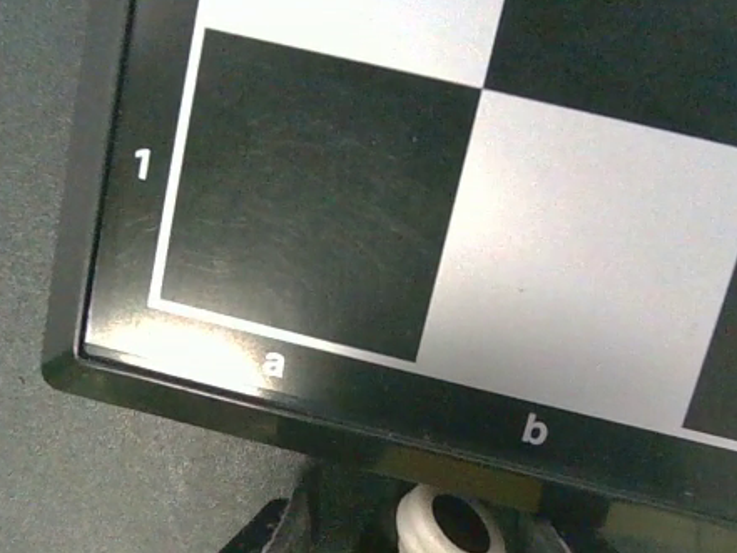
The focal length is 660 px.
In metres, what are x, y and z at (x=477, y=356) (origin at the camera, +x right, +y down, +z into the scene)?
(0.013, 0.009, 0.074)

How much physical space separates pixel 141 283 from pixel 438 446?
40mm

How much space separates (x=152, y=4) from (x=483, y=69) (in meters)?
0.037

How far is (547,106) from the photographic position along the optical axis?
0.230ft

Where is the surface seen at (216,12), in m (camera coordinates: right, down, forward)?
(-0.017, -0.029, 0.073)

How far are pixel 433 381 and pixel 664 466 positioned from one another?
0.094 feet

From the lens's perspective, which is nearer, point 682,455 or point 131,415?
point 682,455

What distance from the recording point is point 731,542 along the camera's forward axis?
2.89 inches

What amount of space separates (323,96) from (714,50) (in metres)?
0.042

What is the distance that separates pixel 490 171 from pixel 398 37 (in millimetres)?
17

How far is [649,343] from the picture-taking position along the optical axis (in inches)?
2.83

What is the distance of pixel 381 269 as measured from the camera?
0.075m

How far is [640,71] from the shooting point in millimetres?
68

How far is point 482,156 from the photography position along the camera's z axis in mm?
72

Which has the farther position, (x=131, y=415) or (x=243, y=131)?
(x=131, y=415)

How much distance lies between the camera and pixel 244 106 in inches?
2.92

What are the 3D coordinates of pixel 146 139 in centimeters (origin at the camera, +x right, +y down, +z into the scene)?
(-2.5, -1.6, 7.6)

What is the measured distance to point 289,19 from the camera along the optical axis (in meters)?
0.072

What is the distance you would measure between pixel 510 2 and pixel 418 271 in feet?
0.099

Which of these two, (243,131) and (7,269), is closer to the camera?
(243,131)

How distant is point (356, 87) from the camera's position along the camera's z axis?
0.237 ft
